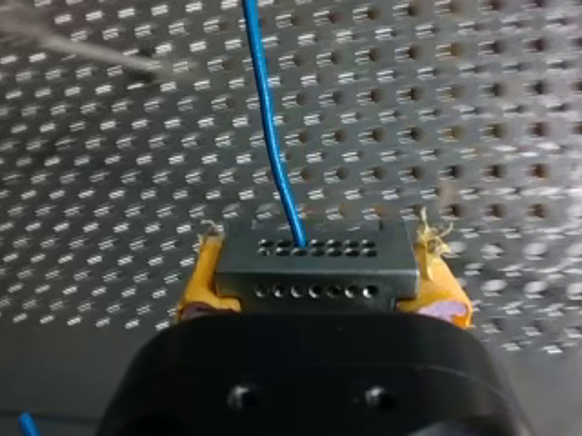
Input: Give the depth of the surface at x=548, y=238 relative to the camera. Measure in centimeters. Format: JSON
Output: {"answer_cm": 26.7}
Input: Range to the connector @ x=313, y=264, in centimeters? Format: JSON
Output: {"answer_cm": 11.7}
Input: Quick one: the surface at x=131, y=75 nearer the lens than the surface at x=450, y=358? Format: JSON
Output: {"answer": false}
Input: At what distance from the camera does the surface at x=513, y=249 appear, in centimeters? Format: JSON
Output: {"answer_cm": 27.2}
Input: Need depth of the surface at x=315, y=407 from the camera. Measure in centimeters. Format: JSON
Output: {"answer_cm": 7.0}
Input: How far from the camera would you say the surface at x=46, y=144 is, in centimeters? Format: JSON
Output: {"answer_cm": 33.1}
Input: Estimate how far from the lens the surface at x=44, y=129 is. Measure in centimeters. Format: JSON
Output: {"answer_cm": 33.1}
